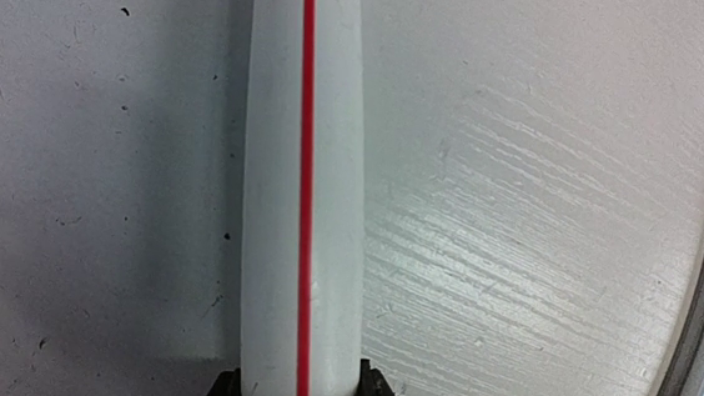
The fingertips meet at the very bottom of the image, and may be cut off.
Vertical offset of the white tube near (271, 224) w.r.t. gripper axis, gripper frame. Use inches. Reply in plain English.
Answer: Estimate: 1.5 inches up.
How far does the camera sit from the white tube (inches)? Reply in plain English.
Answer: I'd say 3.5 inches.
how much do we shift the wrist sideways to center the fingers on the white tube
Use inches. Reply in plain English.
Answer: 0.3 inches left or so.
